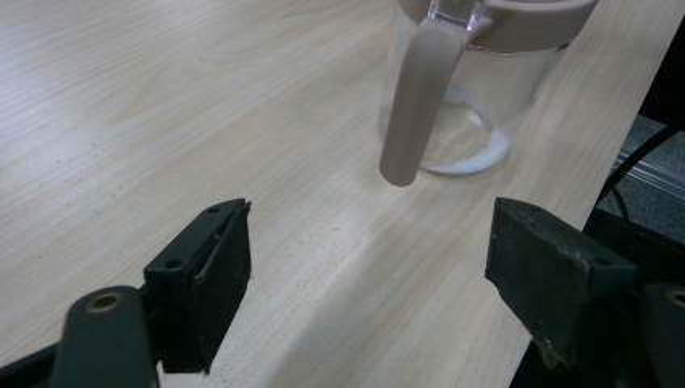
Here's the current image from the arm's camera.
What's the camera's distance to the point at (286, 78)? About 24.0 cm.
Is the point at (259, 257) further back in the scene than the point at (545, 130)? No.
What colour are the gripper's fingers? The gripper's fingers are black.
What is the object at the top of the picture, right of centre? It is a clear container with a handle, like a pitcher or jug.
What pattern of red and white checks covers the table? The table has no red and white checks; it has a light wood-grain surface.
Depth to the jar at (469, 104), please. About 15.8 cm.
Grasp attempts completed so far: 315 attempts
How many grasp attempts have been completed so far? 315 grasp attempts have been completed so far.
